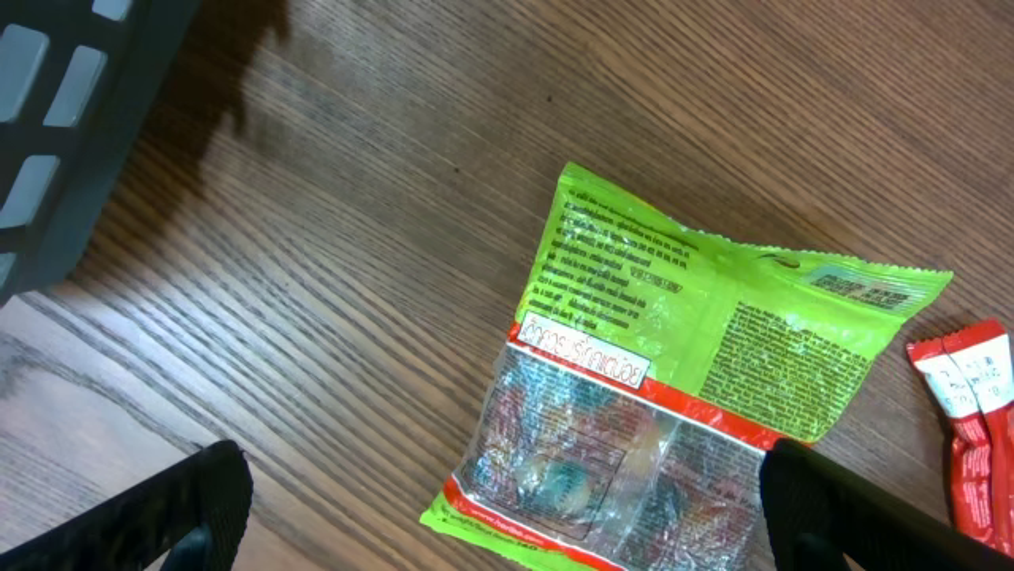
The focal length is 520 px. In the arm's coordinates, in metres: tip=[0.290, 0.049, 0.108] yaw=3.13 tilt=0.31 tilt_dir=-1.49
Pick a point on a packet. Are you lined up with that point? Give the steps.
Packet: pixel (694, 341)
Spot straight below the gripper: (515, 335)
Gap right in the image ≈ 0.066 m
Gap up in the image ≈ 0.001 m
Image right, in the arm's axes = (cos(yaw), sin(yaw)) = (cos(3.13), sin(3.13)) = (-1.000, 0.012)
Image up, in the arm's axes = (-sin(yaw), cos(yaw)) = (-0.012, -1.000)
Move = gap right · image right + gap up · image up = 0.066 · (-1.000, 0.012) + 0.001 · (-0.012, -1.000) = (-0.066, 0.000) m
Target = tip + move = (0.290, 0.049) + (-0.066, 0.000) = (0.224, 0.049) m
Distance to move = √((-0.066)² + 0.000²) = 0.066 m
Lined up (within 0.02 m)? 0.066 ≥ 0.02, so no
